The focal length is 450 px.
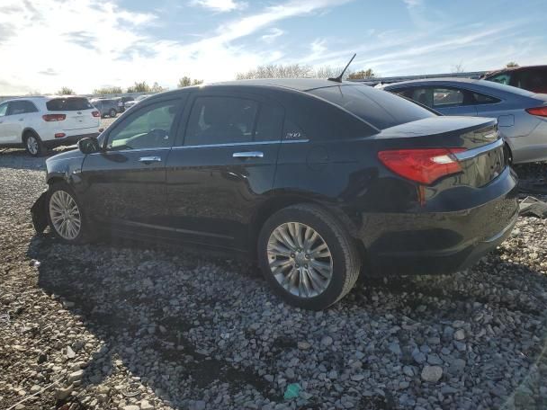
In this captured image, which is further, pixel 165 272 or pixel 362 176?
pixel 165 272

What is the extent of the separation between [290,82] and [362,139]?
113 centimetres

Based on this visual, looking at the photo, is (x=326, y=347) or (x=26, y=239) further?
(x=26, y=239)

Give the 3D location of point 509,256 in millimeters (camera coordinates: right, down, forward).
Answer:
(2052, 449, 3937)

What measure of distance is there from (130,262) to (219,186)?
155 cm

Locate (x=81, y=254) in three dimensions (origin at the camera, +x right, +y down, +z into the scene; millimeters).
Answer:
(-2084, 541, 4878)

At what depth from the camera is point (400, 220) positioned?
9.48 feet

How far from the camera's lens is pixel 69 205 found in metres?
5.09

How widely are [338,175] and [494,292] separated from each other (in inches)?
58.9

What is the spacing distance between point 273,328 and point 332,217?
0.88 metres

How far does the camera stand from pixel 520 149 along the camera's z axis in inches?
254

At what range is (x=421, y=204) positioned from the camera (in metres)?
2.82

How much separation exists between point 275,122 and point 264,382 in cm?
186

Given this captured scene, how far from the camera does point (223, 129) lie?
374cm

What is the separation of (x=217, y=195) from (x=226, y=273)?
84cm

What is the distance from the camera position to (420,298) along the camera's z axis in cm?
340

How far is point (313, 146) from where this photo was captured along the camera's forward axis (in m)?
3.19

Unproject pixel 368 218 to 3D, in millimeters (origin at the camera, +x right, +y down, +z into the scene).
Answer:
(625, 92, 2979)

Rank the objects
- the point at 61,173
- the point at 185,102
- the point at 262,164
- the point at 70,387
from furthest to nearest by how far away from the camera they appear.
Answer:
the point at 61,173
the point at 185,102
the point at 262,164
the point at 70,387

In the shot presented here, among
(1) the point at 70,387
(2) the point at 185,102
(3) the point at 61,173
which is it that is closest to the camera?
(1) the point at 70,387

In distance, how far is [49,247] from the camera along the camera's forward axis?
517 cm

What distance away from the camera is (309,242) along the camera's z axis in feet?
10.7

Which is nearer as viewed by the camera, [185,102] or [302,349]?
[302,349]
